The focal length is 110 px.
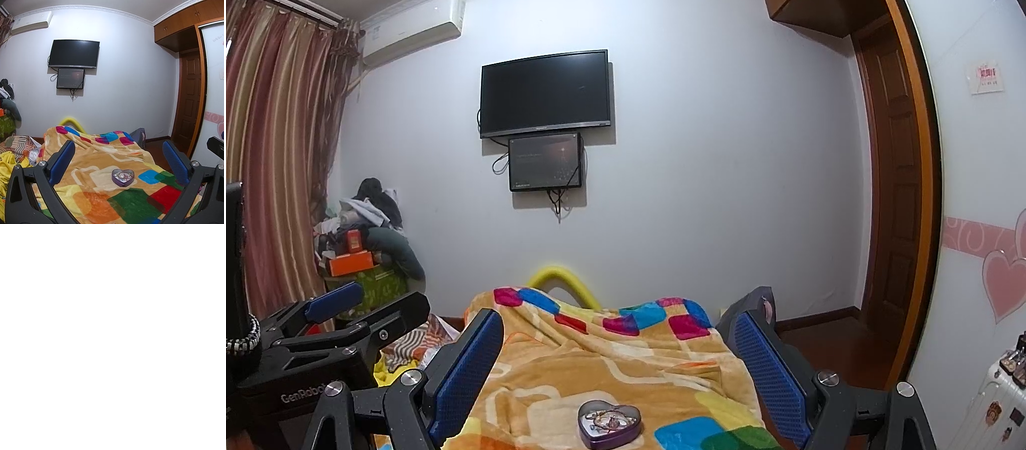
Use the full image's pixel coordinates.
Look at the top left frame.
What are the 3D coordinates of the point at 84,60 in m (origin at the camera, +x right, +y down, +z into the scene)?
(-0.393, -0.713, 1.334)

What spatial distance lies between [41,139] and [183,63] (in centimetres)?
267.5

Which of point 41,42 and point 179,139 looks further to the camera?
point 179,139

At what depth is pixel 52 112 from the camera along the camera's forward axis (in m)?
1.414

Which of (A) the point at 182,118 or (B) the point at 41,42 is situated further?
(A) the point at 182,118

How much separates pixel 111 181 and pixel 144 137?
52.39 inches

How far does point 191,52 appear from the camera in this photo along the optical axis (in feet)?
4.603

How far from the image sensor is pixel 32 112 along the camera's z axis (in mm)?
1308

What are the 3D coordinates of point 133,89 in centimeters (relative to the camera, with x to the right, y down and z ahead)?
(34.5, -38.0, 169.5)

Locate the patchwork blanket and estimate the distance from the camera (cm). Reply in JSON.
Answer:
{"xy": [101, 155], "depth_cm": 55.2}

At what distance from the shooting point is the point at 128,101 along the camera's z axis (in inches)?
67.50

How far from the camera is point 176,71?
189.2cm

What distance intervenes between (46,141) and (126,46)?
172.7cm

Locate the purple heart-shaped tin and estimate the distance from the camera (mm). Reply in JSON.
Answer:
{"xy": [123, 177], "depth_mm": 397}

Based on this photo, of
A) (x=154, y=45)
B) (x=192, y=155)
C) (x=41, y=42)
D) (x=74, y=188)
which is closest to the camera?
(x=74, y=188)

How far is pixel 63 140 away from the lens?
701 mm

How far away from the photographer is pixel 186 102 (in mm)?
1709

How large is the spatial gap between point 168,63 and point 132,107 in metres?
1.258

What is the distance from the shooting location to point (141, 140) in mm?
1581
